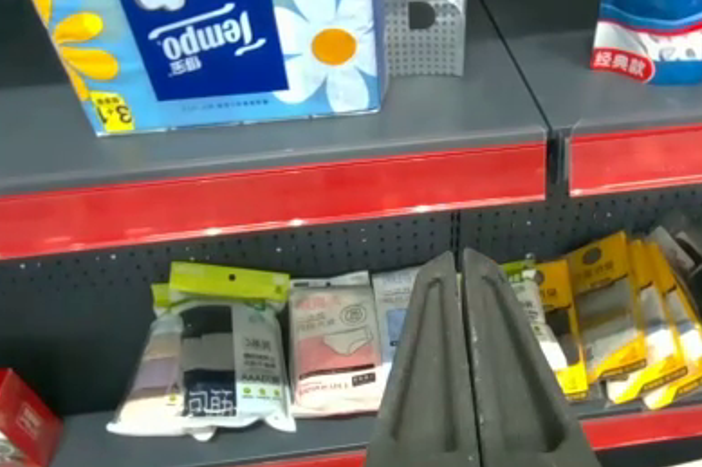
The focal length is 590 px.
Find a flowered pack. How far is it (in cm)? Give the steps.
Location: (190, 45)
Edge pixels: (58, 52), (381, 52)
Span in pixels = 381 - 58 = 323 px
Actual span ~ 20.5 cm
Depth = focal length * actual span / span in pixels = 590 * 20.5 / 323 = 37.4 cm
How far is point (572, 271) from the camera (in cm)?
87.7
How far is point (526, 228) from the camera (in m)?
0.857
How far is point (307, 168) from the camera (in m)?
0.395
